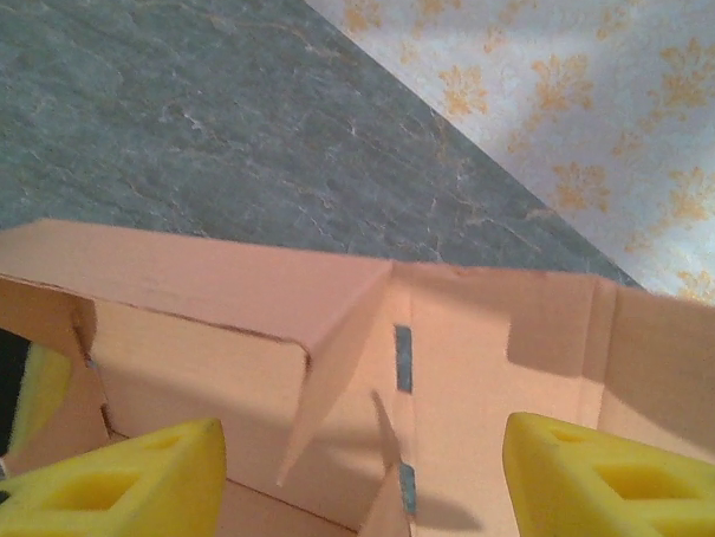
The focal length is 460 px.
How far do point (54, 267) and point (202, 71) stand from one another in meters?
0.339

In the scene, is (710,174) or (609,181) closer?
(710,174)

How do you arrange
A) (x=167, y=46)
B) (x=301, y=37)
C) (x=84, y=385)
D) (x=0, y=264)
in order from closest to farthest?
(x=0, y=264), (x=84, y=385), (x=167, y=46), (x=301, y=37)

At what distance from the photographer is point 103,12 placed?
411 mm

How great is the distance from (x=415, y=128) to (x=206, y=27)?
22.4cm

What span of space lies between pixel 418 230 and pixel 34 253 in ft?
0.958

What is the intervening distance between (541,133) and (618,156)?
68 millimetres

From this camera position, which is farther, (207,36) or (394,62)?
(394,62)

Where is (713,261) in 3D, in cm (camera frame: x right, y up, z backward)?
(29.8, 0.5, -38.1)

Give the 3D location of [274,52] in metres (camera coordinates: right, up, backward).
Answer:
(-0.081, 0.212, -0.450)

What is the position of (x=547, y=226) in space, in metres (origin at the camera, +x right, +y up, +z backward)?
(0.181, 0.040, -0.436)

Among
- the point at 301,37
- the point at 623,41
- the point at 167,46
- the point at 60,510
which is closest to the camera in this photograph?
the point at 60,510

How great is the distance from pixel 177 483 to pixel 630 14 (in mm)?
404

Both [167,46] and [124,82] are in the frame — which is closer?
[124,82]

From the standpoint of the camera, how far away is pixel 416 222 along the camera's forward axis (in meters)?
0.390

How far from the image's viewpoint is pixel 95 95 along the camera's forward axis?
36.3 centimetres

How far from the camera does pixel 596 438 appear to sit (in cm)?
7.8

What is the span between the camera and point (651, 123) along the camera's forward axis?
0.355 metres

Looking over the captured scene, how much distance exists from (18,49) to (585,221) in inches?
20.02

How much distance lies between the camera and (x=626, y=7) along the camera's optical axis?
1.069ft

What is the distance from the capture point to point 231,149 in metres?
0.373

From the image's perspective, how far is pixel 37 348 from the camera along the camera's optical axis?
0.153 metres

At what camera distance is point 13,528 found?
5.9 centimetres
